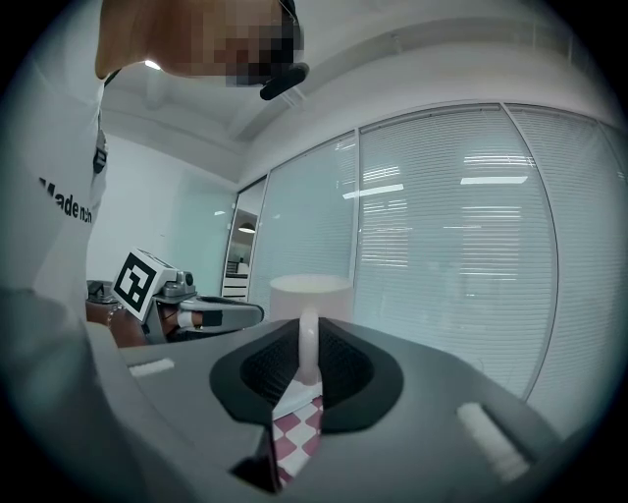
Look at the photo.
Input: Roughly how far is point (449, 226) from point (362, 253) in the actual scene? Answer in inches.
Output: 21.3 in
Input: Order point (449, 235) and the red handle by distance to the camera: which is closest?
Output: I can't tell, because I don't see any red handle.
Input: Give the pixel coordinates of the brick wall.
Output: This photo doesn't show any brick wall.
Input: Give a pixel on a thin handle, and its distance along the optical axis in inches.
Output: (307, 346), 3.8 in
